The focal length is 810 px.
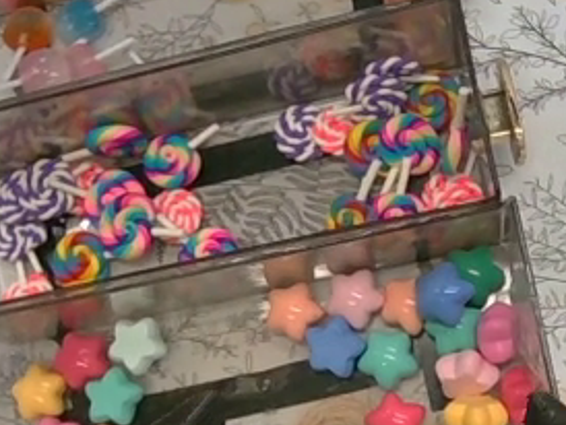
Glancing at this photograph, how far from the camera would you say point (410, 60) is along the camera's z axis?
0.333 metres

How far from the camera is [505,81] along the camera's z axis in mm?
334

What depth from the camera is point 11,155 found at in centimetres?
37.8

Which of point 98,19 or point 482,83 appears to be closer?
point 482,83

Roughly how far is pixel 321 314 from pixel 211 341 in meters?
0.052

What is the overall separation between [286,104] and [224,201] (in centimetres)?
5.0

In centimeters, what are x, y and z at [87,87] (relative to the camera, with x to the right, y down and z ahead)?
(-7.3, -4.7, 32.7)

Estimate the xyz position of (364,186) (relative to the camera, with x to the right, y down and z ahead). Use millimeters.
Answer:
(33, -10, 327)

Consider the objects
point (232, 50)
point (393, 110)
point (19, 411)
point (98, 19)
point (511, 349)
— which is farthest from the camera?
point (98, 19)

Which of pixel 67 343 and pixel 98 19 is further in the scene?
pixel 98 19

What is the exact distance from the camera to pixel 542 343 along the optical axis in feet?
1.001

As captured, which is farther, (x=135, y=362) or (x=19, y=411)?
(x=19, y=411)

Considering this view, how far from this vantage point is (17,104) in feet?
1.094

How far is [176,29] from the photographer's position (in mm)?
394

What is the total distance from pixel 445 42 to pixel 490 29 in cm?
4.0

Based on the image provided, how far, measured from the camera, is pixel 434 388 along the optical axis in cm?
31.3

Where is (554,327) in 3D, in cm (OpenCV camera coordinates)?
(10.8, 4.5, 31.2)

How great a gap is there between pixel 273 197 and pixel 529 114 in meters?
0.115

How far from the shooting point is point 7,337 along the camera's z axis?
353mm

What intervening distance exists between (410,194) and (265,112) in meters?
0.080

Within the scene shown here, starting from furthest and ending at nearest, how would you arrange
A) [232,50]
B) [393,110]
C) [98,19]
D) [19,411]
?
[98,19] > [19,411] > [393,110] > [232,50]

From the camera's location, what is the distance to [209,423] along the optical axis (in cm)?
13.5

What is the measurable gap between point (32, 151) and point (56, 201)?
0.024 m
